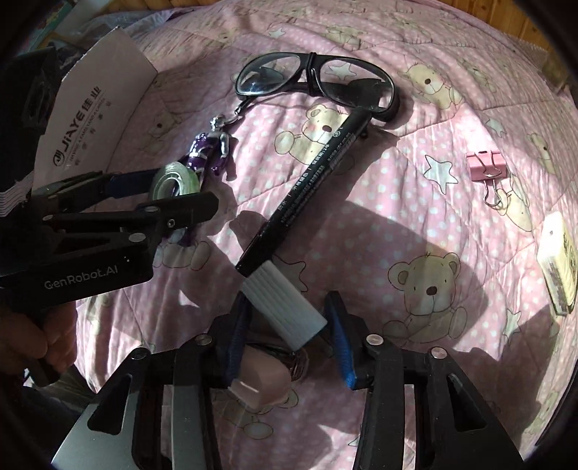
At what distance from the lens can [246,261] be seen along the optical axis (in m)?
0.13

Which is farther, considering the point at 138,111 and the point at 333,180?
the point at 138,111

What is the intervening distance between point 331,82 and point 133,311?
252 millimetres

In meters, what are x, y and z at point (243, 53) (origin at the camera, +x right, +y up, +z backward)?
(-0.051, 0.222, -0.193)

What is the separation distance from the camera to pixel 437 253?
4.49 inches

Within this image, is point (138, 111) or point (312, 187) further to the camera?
point (138, 111)

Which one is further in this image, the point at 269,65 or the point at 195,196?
the point at 269,65

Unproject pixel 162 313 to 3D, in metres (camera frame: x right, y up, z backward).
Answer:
(-0.092, -0.055, -0.141)

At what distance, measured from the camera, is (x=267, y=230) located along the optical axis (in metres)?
0.13

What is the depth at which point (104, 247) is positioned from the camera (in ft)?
0.21

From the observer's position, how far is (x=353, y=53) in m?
0.16

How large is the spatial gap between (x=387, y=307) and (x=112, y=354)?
0.24 metres

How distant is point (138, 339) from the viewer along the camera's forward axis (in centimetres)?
14.1

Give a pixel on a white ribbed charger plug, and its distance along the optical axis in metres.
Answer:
(285,307), 0.100 metres

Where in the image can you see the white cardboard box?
(97, 119)

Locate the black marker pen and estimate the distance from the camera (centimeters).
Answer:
(310, 180), 12.5 centimeters

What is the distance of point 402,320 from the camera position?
0.11 meters

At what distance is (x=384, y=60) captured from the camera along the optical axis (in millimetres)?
153

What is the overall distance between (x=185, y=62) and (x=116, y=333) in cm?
34.9

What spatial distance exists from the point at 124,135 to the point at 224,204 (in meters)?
0.21
